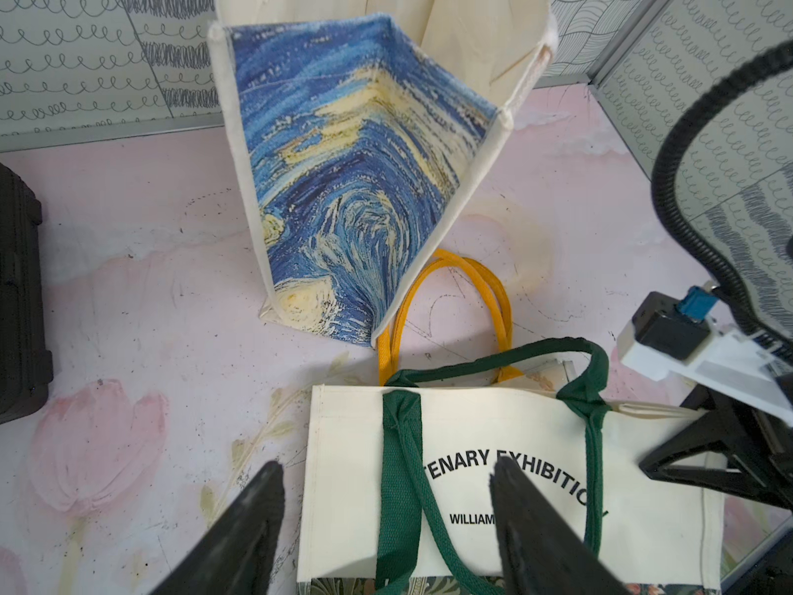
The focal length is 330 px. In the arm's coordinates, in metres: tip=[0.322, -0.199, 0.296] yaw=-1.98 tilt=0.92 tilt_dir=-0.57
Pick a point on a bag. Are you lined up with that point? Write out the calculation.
Bag: at (403, 449)
Spot straight below the gripper: (336, 461)
Gap right in the picture: about 0.057 m
Gap up in the picture: about 0.009 m
Picture right, in the arm's axes = (cos(yaw), sin(yaw)) = (cos(-1.98), sin(-1.98)) = (-0.398, -0.917)
Picture up, in the arm's axes = (-sin(yaw), cos(yaw)) = (0.917, -0.398)
Move = gap right * picture right + gap up * picture up = 0.057 * (-0.398, -0.917) + 0.009 * (0.917, -0.398) = (-0.014, -0.056) m
Target = tip + move = (0.322, -0.199) + (-0.014, -0.056) = (0.308, -0.255) m
Length of the move = sqrt((-0.014)^2 + (-0.056)^2) = 0.058 m
Lined up (within 0.02 m)? 0.058 >= 0.02, so no
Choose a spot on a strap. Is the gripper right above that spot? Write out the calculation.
Strap: at (492, 292)
Spot straight below the gripper: (336, 461)
Gap right in the picture: about 0.197 m
Gap up in the picture: about 0.189 m
Picture right, in the arm's axes = (cos(yaw), sin(yaw)) = (cos(-1.98), sin(-1.98)) = (-0.398, -0.917)
Picture up, in the arm's axes = (-sin(yaw), cos(yaw)) = (0.917, -0.398)
Move = gap right * picture right + gap up * picture up = 0.197 * (-0.398, -0.917) + 0.189 * (0.917, -0.398) = (0.095, -0.256) m
Target = tip + move = (0.322, -0.199) + (0.095, -0.256) = (0.417, -0.455) m
Length of the move = sqrt(0.095^2 + (-0.256)^2) = 0.273 m
Lined up (within 0.02 m)? 0.273 >= 0.02, so no
